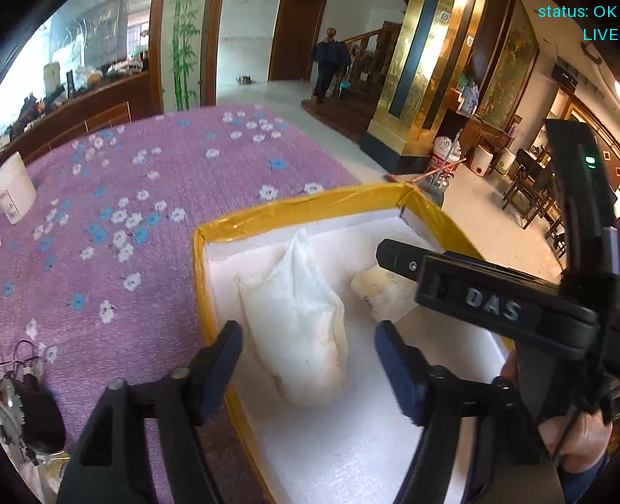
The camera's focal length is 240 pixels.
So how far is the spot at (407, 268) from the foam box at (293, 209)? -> Approx. 110 mm
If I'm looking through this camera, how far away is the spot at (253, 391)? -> Approx. 139 mm
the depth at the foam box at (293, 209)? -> Approx. 201 mm
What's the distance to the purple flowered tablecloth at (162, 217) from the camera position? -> Approx. 222 mm
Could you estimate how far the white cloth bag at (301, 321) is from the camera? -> Approx. 147 mm
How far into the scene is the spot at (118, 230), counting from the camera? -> Approx. 201 mm
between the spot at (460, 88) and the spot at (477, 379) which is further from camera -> The spot at (460, 88)
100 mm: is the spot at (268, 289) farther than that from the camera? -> Yes
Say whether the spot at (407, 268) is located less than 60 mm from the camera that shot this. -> No
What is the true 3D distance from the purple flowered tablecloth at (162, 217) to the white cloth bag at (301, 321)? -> Approx. 193 mm
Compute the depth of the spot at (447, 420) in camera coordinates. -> Approx. 49 mm
